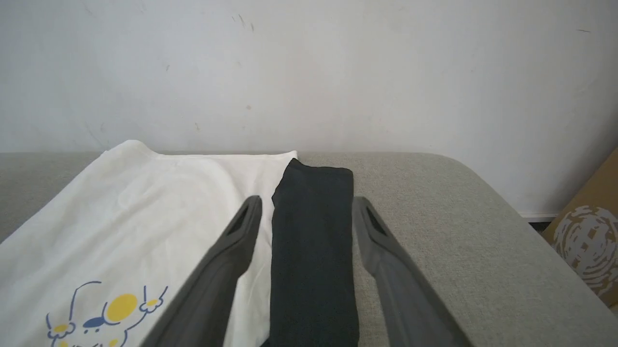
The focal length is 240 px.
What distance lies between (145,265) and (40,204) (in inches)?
8.22

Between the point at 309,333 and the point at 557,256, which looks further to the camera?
the point at 557,256

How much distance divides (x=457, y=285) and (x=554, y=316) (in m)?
0.093

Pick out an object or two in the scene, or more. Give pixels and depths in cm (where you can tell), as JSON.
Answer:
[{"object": "wall", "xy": [309, 72], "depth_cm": 48.3}, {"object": "cardboard box", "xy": [583, 241]}]

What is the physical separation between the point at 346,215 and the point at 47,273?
307 millimetres

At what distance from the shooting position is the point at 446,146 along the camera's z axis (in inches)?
23.23

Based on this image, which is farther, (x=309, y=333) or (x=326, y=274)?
(x=326, y=274)

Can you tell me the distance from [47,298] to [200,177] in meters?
0.196

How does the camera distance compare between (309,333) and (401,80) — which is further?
(401,80)

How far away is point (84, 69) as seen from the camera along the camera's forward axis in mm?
469

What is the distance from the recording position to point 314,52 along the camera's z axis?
1.507 feet

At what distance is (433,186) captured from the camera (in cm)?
37.3

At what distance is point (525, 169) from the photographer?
63.3 cm

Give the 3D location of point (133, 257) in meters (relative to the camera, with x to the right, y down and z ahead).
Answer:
(-0.169, 0.084, 0.227)

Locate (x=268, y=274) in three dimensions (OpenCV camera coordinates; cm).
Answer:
(-3.6, 9.6, 22.0)

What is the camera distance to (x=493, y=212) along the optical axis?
1.102 feet

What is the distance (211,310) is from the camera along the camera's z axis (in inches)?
2.44

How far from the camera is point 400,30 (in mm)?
438
